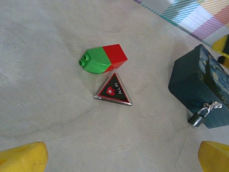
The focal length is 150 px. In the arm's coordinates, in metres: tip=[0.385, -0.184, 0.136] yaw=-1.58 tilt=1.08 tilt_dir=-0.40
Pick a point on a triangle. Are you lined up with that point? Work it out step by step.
Triangle: pixel (113, 90)
Where the gripper would land if lowered vertically: (64, 162)
Error right in the image ≈ 0.055 m
Error up in the image ≈ 0.107 m
Image right, in the arm's axes = (cos(yaw), sin(yaw)) = (cos(-1.58), sin(-1.58)) = (-0.009, -1.000)
Image up, in the arm's axes = (-sin(yaw), cos(yaw)) = (1.000, -0.009)
Move = error right × image right + error up × image up = 0.055 × (-0.009, -1.000) + 0.107 × (1.000, -0.009) = (0.107, -0.056) m
New position = tip + move = (0.385, -0.184) + (0.107, -0.056) = (0.492, -0.240) m
Distance to move = √(0.107² + (-0.056)²) = 0.121 m
Lined up (within 0.02 m)? 0.121 ≥ 0.02, so no
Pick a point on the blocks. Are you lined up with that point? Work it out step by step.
Blocks: pixel (101, 58)
Where the gripper would land if lowered vertically: (64, 162)
Error right in the image ≈ 0.021 m
Error up in the image ≈ 0.138 m
Image right, in the arm's axes = (cos(yaw), sin(yaw)) = (cos(-1.58), sin(-1.58)) = (-0.009, -1.000)
Image up, in the arm's axes = (-sin(yaw), cos(yaw)) = (1.000, -0.009)
Move = error right × image right + error up × image up = 0.021 × (-0.009, -1.000) + 0.138 × (1.000, -0.009) = (0.138, -0.022) m
New position = tip + move = (0.385, -0.184) + (0.138, -0.022) = (0.523, -0.206) m
Distance to move = √(0.138² + (-0.022)²) = 0.140 m
Lined up (within 0.02 m)? 0.140 ≥ 0.02, so no
